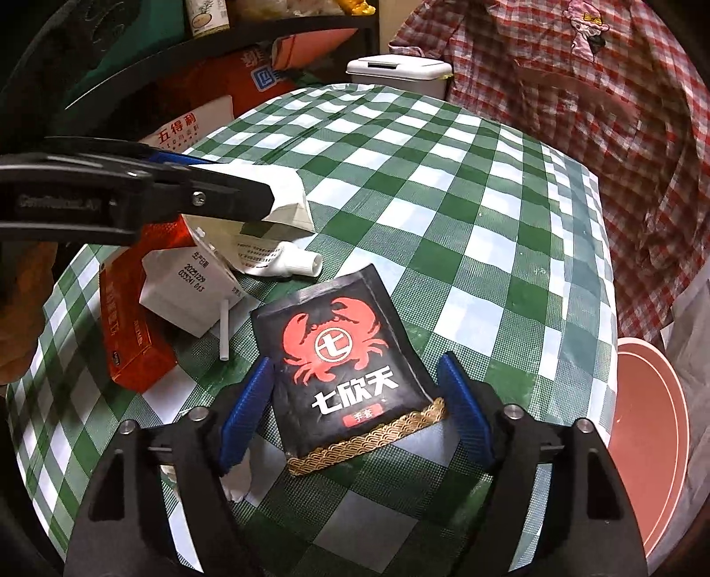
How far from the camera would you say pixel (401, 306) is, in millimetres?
It's about 139 mm away.
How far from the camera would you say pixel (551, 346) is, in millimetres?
It's about 118 mm away.
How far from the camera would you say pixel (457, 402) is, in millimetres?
It's about 90 mm away.
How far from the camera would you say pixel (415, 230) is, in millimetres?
It's about 169 mm away.
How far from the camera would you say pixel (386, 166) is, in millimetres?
It's about 213 mm away.
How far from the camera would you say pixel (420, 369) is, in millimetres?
It's about 117 mm away.
